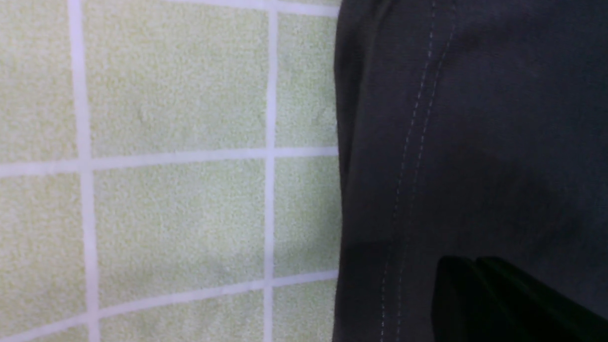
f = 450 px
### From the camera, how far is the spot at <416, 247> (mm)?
~139 mm

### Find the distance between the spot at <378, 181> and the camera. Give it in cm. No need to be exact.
~13 cm

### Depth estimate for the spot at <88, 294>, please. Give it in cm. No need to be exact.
~11 cm

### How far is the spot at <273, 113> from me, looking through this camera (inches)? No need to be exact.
~5 in

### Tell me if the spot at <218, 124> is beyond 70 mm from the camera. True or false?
true

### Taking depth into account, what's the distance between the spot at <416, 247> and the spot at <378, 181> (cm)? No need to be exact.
~3 cm

